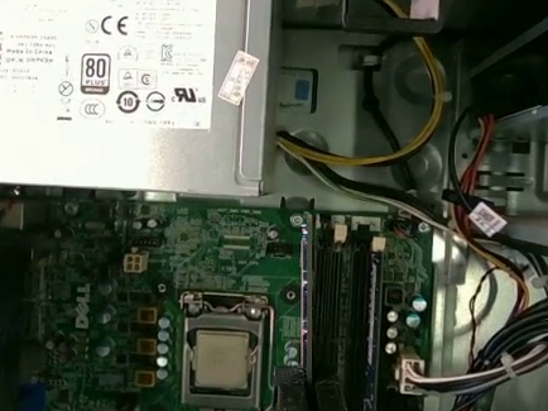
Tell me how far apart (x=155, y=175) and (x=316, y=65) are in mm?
176

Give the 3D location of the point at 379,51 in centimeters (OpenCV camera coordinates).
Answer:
(6.2, -9.1, 29.3)

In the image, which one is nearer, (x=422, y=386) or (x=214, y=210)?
(x=422, y=386)

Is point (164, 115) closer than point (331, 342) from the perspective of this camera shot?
Yes

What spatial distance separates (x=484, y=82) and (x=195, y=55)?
0.593ft

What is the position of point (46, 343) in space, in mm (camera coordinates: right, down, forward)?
(-129, 78, 285)

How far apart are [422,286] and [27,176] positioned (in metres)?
0.217

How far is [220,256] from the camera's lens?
11.47 inches

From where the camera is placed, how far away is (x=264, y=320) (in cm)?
28.9

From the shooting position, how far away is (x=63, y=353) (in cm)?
29.5

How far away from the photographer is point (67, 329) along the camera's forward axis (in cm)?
29.5

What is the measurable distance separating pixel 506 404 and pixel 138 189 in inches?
10.56

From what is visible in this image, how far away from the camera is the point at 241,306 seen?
288 millimetres

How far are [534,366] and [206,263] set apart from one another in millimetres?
173

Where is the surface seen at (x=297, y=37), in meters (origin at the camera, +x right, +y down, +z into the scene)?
(0.014, -0.100, 0.296)

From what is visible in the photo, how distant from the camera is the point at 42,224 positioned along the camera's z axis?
289mm

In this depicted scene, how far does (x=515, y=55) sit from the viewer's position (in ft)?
0.758

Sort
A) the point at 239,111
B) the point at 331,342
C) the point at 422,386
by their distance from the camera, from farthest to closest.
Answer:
1. the point at 331,342
2. the point at 422,386
3. the point at 239,111

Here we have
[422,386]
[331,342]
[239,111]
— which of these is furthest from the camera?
[331,342]

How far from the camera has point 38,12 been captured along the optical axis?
148mm

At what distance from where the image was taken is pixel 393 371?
279 millimetres

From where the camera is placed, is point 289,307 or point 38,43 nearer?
point 38,43

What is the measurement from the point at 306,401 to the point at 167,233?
18.4 centimetres
